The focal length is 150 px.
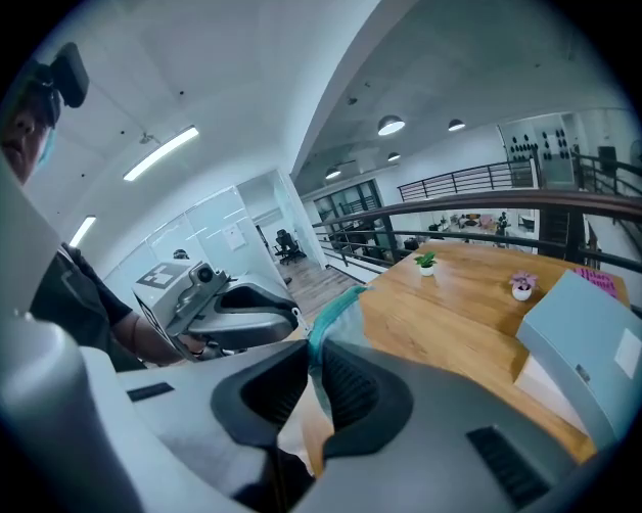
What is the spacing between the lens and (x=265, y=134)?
237.4 cm

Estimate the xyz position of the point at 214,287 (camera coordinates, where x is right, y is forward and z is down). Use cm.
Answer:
(-12.2, 15.3, 3.4)

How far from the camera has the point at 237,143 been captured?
2253 mm

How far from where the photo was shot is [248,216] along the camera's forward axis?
260.4cm

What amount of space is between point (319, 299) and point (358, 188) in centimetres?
568.1

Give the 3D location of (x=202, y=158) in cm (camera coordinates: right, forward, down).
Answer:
(-208.1, 209.8, -176.4)

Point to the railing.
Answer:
(473, 202)

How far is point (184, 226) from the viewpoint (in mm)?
2223

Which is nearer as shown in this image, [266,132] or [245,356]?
[245,356]

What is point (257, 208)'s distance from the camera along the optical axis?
14.942ft

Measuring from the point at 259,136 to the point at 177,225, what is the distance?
2.203m

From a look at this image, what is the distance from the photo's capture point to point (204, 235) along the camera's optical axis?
237.3cm

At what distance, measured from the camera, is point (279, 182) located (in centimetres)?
285.5

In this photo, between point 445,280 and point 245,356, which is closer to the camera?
point 245,356

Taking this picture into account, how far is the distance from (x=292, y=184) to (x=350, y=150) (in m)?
3.445

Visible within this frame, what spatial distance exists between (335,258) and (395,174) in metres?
5.814

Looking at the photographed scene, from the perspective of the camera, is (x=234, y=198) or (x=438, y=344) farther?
(x=234, y=198)

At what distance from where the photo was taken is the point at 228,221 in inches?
98.25
